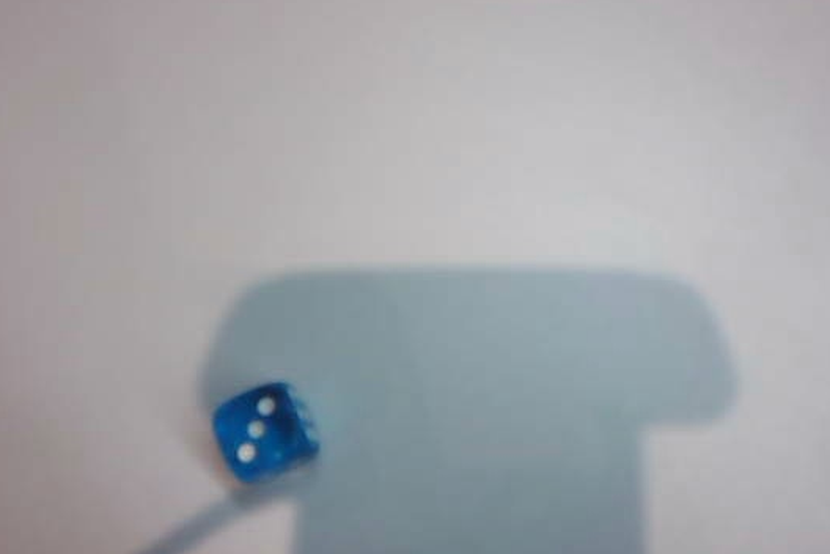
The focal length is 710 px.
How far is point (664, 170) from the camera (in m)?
0.124
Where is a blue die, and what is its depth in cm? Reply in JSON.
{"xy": [263, 427], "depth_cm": 10.3}
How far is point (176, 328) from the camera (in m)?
0.118
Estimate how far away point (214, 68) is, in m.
0.129
